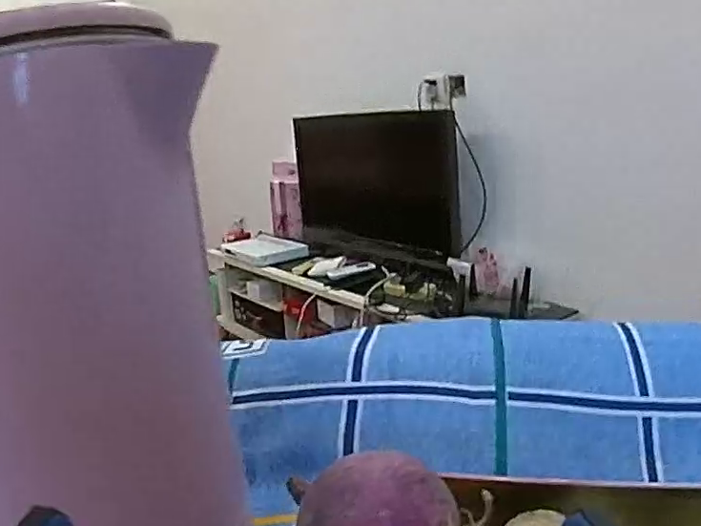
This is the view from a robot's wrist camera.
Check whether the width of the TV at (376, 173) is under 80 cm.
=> yep
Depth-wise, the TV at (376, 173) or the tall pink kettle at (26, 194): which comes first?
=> the tall pink kettle
